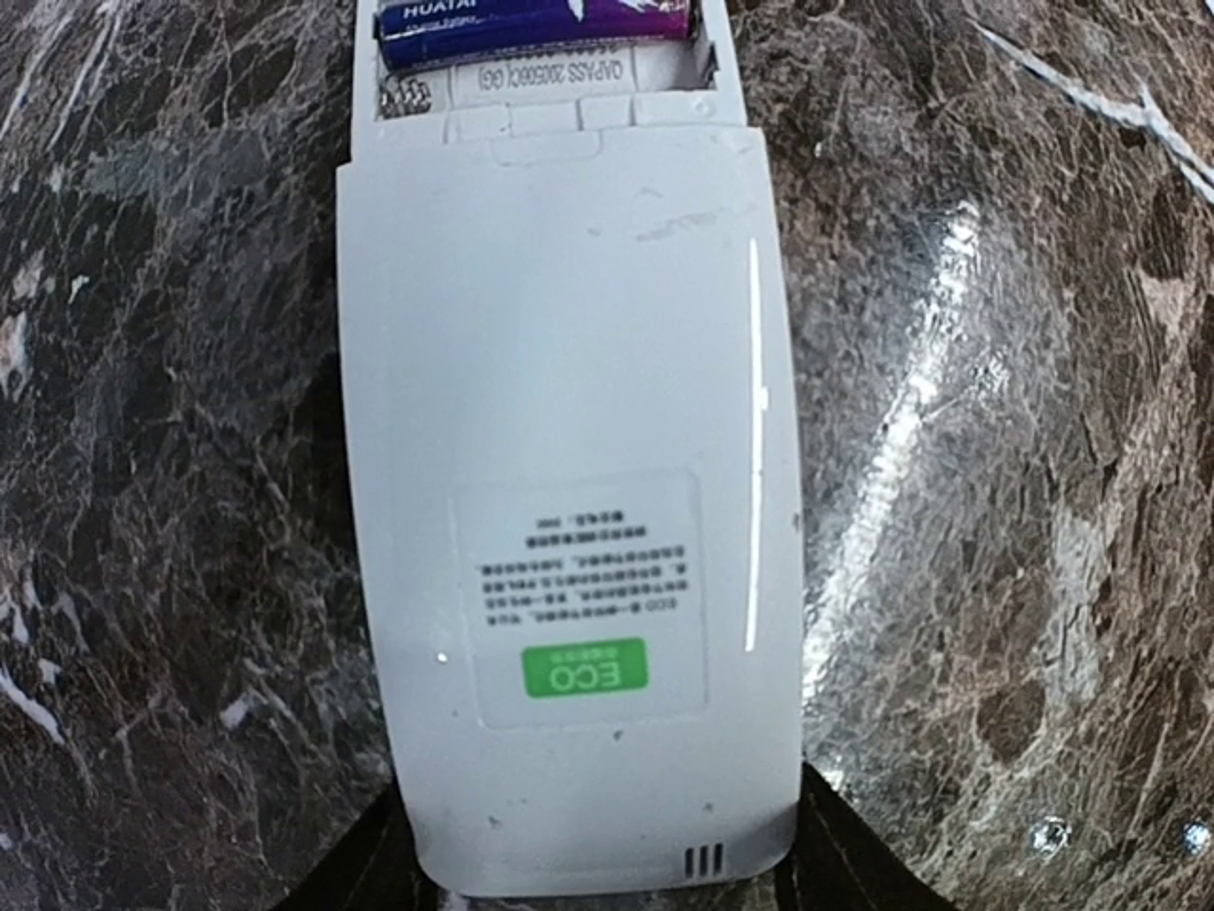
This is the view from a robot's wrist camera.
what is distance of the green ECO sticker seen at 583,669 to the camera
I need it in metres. Roughly 0.075 m.
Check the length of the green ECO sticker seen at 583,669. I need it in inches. Roughly 0.6 in.
